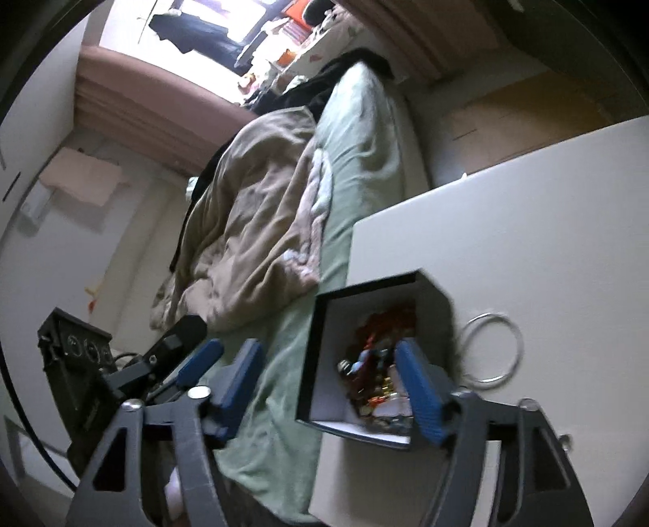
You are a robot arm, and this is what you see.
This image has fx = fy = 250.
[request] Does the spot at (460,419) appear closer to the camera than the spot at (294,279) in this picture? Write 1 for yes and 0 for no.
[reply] 1
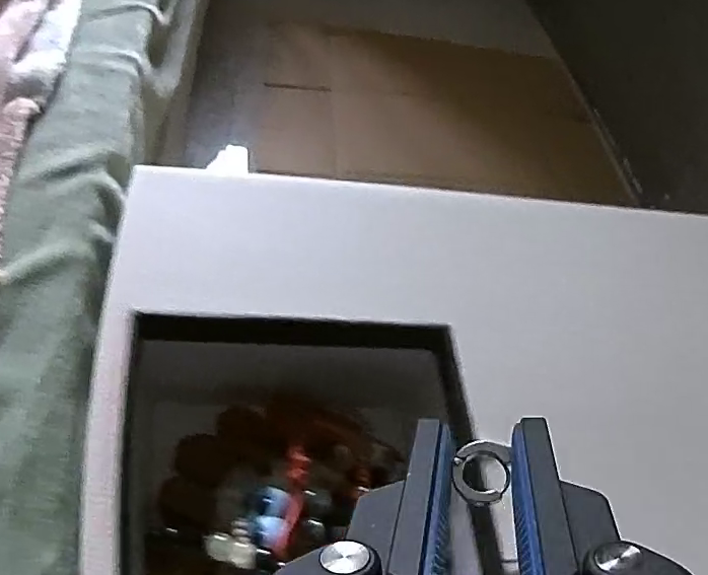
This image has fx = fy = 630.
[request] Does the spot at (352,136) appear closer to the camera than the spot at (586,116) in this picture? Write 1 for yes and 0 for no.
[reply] 1
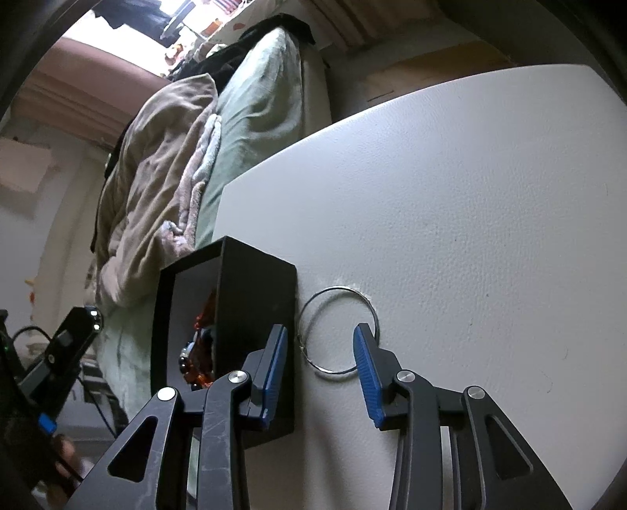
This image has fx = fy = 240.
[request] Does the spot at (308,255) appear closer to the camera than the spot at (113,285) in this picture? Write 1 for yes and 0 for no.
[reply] 1
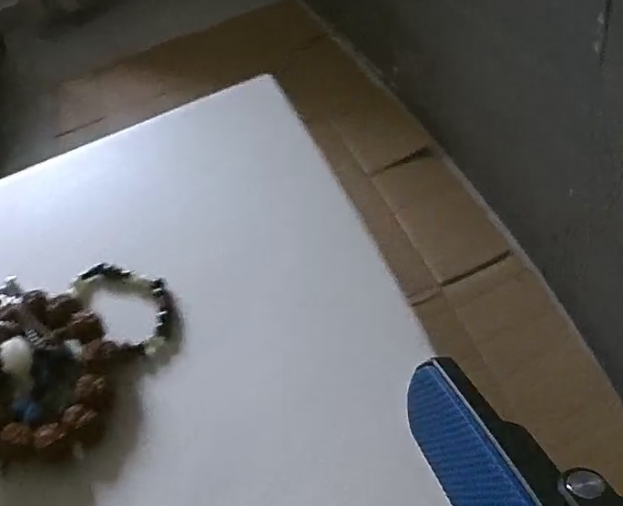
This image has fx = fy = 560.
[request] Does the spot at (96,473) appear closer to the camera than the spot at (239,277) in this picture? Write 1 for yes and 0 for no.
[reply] 1
